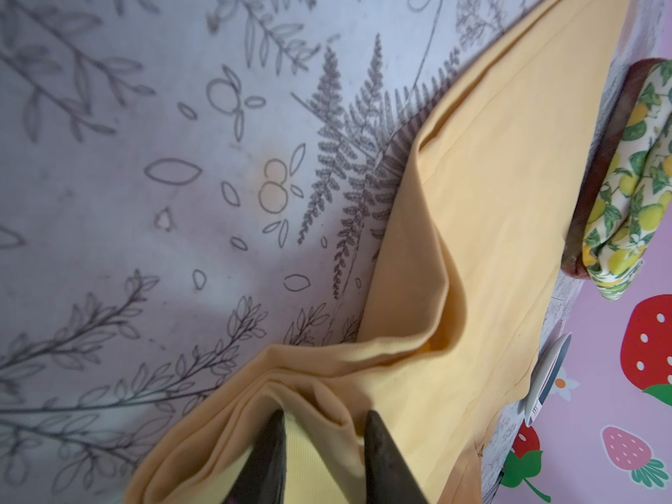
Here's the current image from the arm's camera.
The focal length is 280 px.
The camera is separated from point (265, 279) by 8 centimeters.
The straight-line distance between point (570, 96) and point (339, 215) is 19 centimeters.
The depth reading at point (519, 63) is 14 centimeters.
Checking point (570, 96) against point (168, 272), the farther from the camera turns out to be point (570, 96).
